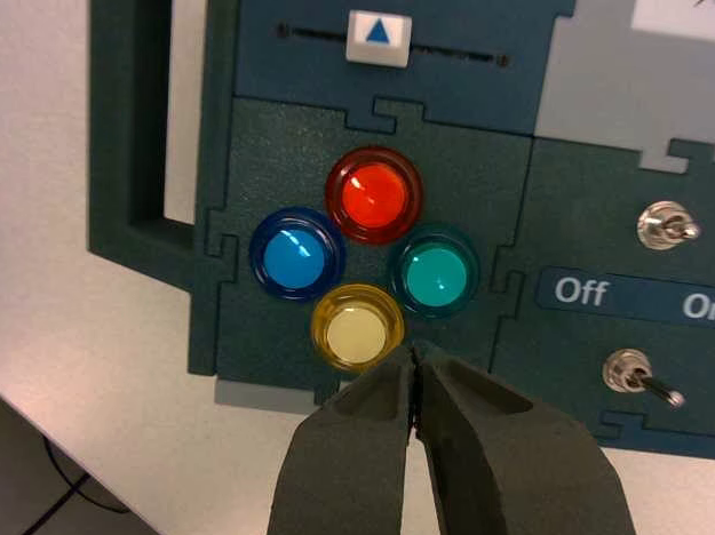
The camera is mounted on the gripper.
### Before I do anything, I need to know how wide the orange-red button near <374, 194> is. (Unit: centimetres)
Maybe 3.2 centimetres.

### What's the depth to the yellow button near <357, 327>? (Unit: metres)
Roughly 0.164 metres.

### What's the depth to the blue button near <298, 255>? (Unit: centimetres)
Around 15.8 centimetres.

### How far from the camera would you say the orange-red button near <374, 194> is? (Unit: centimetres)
15.4 centimetres or so.

